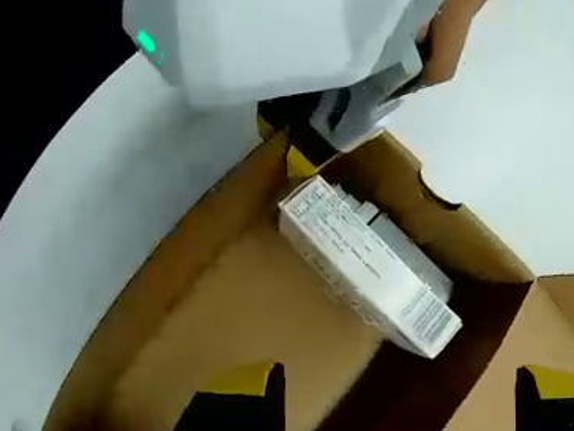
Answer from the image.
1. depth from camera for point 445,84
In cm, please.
28.0 cm, roughly.
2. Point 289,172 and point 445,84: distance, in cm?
Straight line: 19.5 cm.
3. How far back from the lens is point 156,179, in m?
That's 0.249 m.
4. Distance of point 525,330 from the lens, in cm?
I'd estimate 13.4 cm.
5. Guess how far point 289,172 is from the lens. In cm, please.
The camera is 20.5 cm from point 289,172.
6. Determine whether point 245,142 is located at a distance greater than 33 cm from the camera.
no
